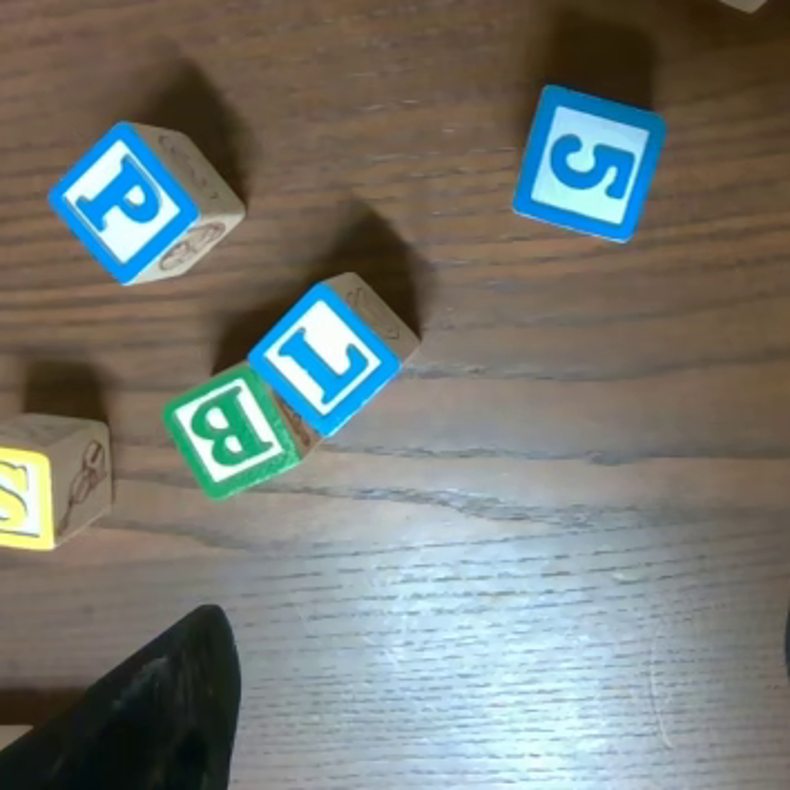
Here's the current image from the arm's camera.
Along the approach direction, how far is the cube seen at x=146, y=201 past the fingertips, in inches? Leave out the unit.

4.3

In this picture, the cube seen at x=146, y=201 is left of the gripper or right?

left

